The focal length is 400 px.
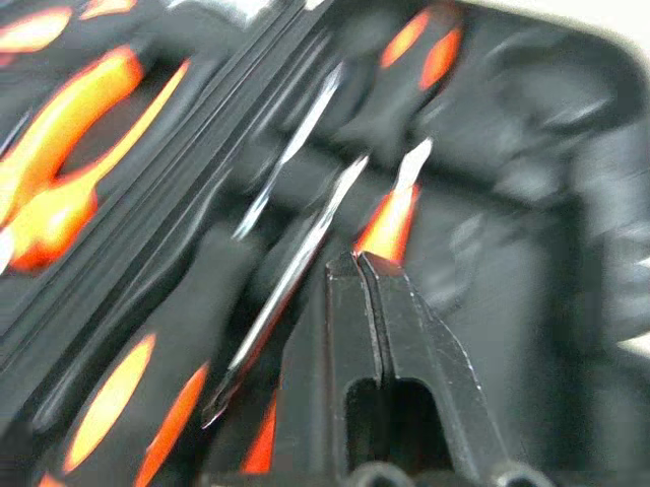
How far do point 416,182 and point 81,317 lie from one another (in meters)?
0.113

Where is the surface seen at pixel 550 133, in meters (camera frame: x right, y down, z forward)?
(0.087, -0.042, 0.149)

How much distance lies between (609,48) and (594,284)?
0.356 feet

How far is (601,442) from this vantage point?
0.094 m

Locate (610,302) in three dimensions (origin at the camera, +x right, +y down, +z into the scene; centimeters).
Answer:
(7.8, 1.6, 10.5)

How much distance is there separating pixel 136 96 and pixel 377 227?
11.3cm

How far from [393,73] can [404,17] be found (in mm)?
42

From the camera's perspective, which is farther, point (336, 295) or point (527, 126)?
point (527, 126)

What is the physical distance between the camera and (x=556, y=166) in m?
0.142

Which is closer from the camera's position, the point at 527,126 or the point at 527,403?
the point at 527,403

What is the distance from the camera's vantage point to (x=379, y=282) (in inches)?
2.85

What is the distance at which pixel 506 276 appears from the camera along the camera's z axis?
0.126m

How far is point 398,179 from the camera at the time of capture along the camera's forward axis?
133 millimetres

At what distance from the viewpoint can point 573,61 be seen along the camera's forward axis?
0.158 metres

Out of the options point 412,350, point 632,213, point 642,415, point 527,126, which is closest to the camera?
point 412,350

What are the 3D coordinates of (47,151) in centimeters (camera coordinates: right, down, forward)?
(-9.6, -3.3, 13.7)

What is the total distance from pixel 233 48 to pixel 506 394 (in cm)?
15.7

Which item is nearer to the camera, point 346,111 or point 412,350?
point 412,350

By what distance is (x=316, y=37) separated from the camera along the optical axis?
165 mm

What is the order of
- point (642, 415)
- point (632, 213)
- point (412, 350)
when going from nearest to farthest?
point (412, 350) → point (642, 415) → point (632, 213)

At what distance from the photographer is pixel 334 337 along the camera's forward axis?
2.44 inches

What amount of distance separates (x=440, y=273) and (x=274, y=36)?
118 mm

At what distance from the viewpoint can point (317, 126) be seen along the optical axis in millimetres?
148
